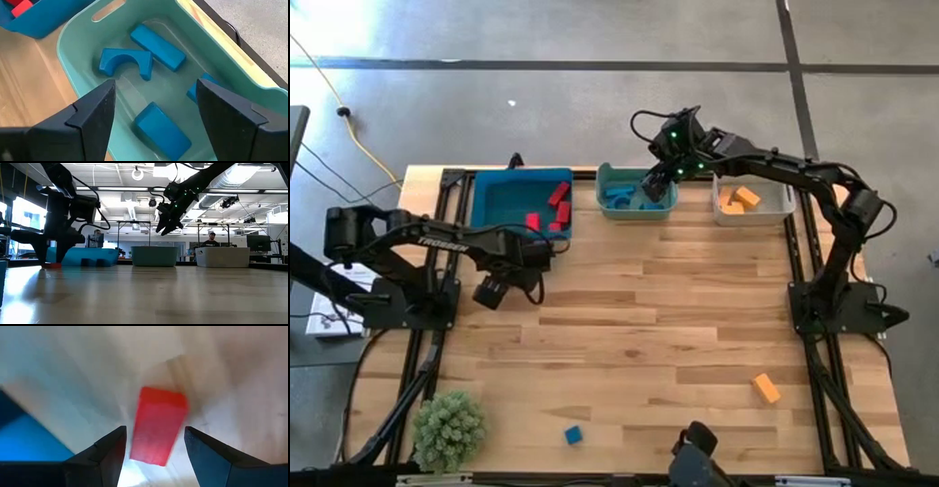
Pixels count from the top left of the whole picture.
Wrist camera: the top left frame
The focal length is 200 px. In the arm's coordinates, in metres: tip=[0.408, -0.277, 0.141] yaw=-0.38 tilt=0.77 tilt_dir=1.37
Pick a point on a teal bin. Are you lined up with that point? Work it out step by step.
Teal bin: at (81, 35)
Going straight down, the gripper lands at: (167, 113)
Gap right in the image ≈ -0.093 m
Gap up in the image ≈ 0.085 m
Image right, in the arm's axes = (cos(yaw), sin(yaw)) = (cos(-0.38), sin(-0.38)) = (0.929, -0.371)
Image up, in the arm's axes = (-sin(yaw), cos(yaw)) = (0.371, 0.929)
Move = gap right · image right + gap up · image up = -0.093 · (0.929, -0.371) + 0.085 · (0.371, 0.929) = (-0.055, 0.113) m
Target = tip + move = (0.408, -0.277) + (-0.055, 0.113) = (0.353, -0.164) m
Distance to move = √((-0.055)² + 0.113²) = 0.126 m
Lined up (within 0.02 m)? 0.126 ≥ 0.02, so no
